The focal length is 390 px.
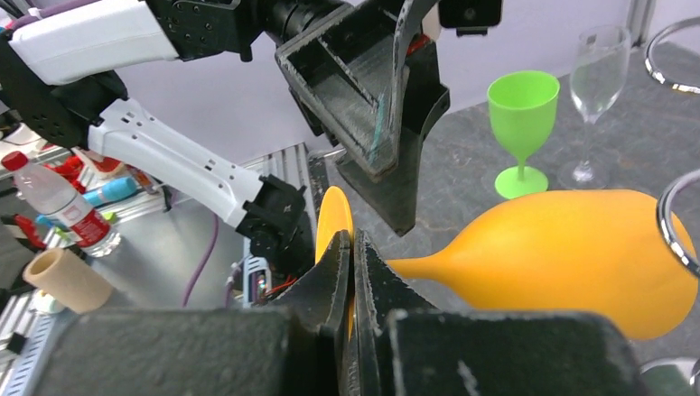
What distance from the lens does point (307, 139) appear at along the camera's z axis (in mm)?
825

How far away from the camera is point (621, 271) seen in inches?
6.54

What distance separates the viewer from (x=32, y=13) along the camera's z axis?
38.0 cm

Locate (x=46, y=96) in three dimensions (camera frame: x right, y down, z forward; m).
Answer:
(-0.307, -0.103, 0.396)

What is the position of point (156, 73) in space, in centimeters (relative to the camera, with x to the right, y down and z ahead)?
(-33.7, -21.8, 68.0)

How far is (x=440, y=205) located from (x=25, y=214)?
0.826 m

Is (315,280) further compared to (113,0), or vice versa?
(113,0)

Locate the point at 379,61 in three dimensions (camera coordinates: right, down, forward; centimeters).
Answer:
(1.6, -7.2, 20.4)

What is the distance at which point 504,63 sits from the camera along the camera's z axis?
78.8cm

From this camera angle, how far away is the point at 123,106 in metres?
0.452

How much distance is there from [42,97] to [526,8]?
764 millimetres

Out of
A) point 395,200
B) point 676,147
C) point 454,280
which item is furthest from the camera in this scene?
point 676,147

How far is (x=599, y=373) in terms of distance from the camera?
1.20 inches

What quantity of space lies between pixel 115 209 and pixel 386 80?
0.841 metres

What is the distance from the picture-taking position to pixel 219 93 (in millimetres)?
726

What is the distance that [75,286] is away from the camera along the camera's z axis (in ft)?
1.990

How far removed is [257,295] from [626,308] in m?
0.488

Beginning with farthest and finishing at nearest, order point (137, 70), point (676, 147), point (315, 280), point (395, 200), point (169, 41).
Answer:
point (137, 70) > point (676, 147) > point (169, 41) > point (395, 200) > point (315, 280)

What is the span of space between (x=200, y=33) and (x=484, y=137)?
0.521 meters

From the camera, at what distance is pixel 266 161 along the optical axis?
2.680 ft

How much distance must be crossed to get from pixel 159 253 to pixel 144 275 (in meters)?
0.046

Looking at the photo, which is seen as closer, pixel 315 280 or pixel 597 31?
pixel 315 280

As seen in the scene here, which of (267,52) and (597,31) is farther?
(267,52)
